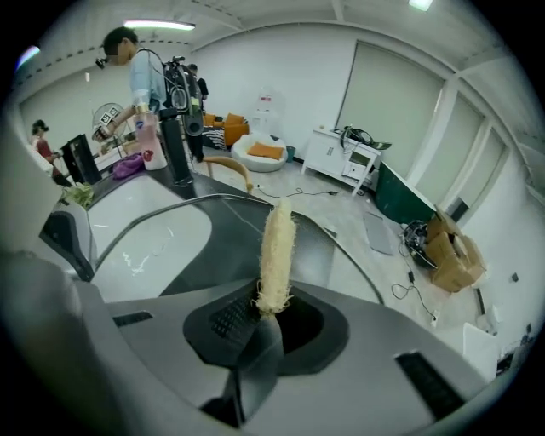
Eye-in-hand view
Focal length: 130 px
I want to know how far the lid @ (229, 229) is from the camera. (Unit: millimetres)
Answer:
203
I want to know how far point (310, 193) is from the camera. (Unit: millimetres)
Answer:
1764
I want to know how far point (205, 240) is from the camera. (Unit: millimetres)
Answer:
188
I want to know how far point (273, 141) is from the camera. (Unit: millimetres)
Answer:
2178
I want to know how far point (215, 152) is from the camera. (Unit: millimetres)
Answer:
2482
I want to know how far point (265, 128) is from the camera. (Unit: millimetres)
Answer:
2193
